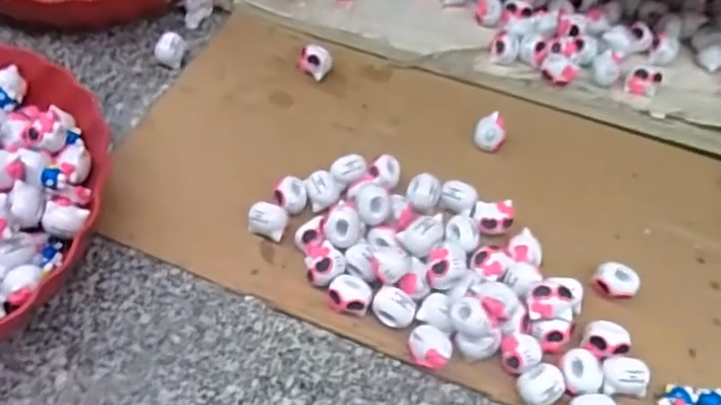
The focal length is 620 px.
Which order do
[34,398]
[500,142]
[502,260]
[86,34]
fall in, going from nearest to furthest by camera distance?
[34,398]
[502,260]
[500,142]
[86,34]

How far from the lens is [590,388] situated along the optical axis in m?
0.35

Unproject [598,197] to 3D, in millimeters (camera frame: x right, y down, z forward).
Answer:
(175, -3, 459)

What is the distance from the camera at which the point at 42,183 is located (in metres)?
0.37

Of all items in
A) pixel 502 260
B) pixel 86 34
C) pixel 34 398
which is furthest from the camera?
pixel 86 34

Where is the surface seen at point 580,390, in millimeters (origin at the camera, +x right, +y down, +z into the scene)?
(126, 107, 356)

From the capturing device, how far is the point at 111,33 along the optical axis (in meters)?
0.51

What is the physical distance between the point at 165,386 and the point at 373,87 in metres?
0.28

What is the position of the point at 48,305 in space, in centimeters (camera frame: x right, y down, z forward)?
(-18.9, 6.2, 37.1)

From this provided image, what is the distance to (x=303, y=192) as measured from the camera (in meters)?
0.41

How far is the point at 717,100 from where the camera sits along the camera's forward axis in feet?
1.63

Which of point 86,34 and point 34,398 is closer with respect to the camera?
point 34,398

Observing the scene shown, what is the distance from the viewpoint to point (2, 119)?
40.2 cm

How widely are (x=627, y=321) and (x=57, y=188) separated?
1.211ft

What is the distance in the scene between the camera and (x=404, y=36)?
1.713 feet

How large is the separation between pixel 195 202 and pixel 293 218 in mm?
70

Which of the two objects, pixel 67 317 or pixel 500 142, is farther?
pixel 500 142

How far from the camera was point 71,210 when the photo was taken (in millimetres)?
370

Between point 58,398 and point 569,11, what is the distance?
0.48 meters

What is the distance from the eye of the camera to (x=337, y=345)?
0.38 meters

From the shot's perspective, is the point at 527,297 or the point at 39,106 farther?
the point at 39,106

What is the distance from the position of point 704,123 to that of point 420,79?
0.712 feet

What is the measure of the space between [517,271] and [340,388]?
0.13m
